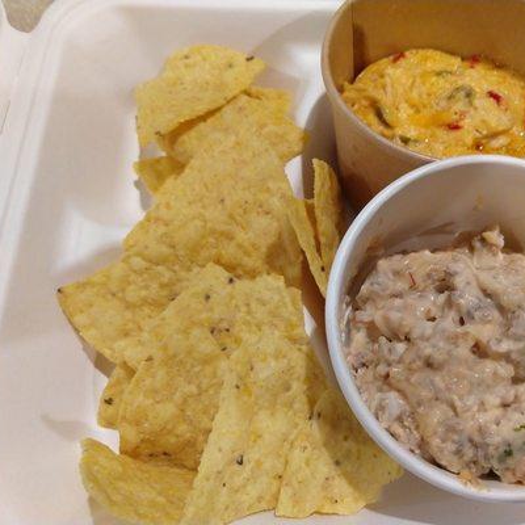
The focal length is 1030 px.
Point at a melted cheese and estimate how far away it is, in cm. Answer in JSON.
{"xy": [448, 105], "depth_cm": 31.6}
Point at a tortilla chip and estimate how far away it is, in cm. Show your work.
Pixel: (189, 242)
Endpoints: (76, 328), (284, 173)
Apparent size = √((284 − 76)² + (328 − 173)²) = 259 px
Real size ≈ 7.9 cm
Depth = focal length × real size ÷ apparent size = 1030 × 7.9 ÷ 259 = 31.4 cm
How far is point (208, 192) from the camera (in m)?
0.316
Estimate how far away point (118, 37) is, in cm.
34.2
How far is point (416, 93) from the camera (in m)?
0.320
